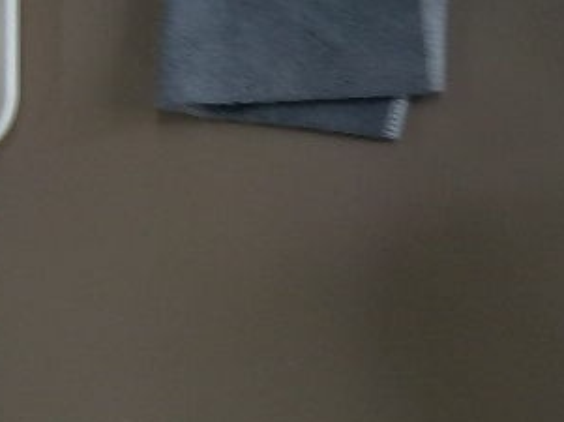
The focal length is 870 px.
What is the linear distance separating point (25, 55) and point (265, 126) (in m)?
0.120

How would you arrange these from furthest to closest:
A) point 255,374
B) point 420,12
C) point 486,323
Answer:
point 255,374 > point 486,323 > point 420,12

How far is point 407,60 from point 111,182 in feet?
0.497

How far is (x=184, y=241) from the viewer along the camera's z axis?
0.414 metres

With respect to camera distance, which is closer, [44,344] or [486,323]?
[486,323]

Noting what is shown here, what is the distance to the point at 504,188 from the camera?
378mm

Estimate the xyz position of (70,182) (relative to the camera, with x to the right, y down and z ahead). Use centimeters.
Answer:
(-10.0, -1.3, 42.3)

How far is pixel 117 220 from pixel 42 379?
0.292 feet

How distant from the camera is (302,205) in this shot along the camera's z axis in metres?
0.399

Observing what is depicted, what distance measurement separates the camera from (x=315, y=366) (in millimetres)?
407

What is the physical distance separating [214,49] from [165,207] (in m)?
0.079

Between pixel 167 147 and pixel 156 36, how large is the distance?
0.051m

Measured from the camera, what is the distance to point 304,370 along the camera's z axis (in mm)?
409

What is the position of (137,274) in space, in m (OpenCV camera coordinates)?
(-0.068, 0.030, 0.421)

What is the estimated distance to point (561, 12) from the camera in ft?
1.190

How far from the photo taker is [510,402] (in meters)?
0.390

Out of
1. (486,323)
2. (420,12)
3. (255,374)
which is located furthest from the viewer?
(255,374)

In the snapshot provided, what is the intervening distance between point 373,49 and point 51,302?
19.8 cm

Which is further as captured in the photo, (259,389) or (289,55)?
(259,389)

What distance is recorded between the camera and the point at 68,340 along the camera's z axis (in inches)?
17.04

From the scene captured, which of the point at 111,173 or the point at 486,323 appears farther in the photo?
the point at 111,173

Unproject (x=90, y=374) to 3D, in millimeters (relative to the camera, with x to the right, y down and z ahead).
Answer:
(-92, 79, 432)

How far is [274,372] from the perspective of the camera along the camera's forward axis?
41.2cm
